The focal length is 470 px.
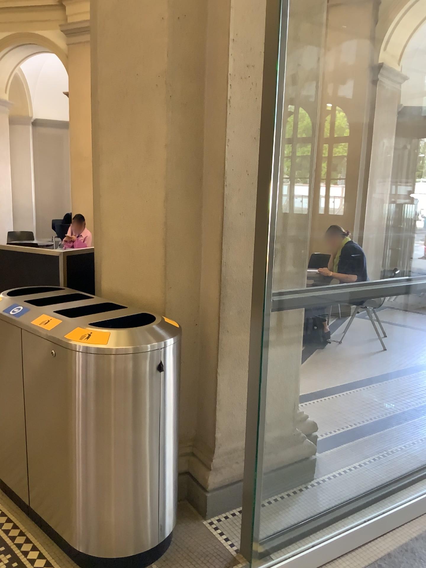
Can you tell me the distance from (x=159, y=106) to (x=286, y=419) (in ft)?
5.74

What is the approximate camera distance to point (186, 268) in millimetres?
2332

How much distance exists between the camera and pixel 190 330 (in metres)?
2.41

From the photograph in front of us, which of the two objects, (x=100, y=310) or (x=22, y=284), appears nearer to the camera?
(x=100, y=310)

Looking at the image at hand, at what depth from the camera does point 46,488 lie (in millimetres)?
2115

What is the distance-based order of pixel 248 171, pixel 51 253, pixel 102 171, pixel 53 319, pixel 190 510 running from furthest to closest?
pixel 51 253
pixel 102 171
pixel 190 510
pixel 248 171
pixel 53 319

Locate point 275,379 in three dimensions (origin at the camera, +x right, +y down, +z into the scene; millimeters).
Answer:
(322, 511, 2492)

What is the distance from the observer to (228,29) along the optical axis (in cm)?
203

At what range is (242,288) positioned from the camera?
229cm

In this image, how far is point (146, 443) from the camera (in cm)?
187

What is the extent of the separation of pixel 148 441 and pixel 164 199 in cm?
108

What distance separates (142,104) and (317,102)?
0.86 m

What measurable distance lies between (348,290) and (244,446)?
89cm

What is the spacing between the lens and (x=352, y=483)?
2609 millimetres

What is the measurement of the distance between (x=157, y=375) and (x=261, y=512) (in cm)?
95

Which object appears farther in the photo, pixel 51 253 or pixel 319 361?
pixel 319 361

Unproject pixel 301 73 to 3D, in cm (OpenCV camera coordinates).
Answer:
(42, -100, 227)

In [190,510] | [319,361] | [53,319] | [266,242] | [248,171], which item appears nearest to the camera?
[266,242]

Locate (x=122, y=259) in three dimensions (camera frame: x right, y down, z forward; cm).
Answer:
(-49, -12, 251)

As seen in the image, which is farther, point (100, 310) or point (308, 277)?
point (308, 277)

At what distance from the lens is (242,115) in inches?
82.8

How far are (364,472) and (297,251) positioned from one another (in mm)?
1356

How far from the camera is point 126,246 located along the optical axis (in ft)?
8.10
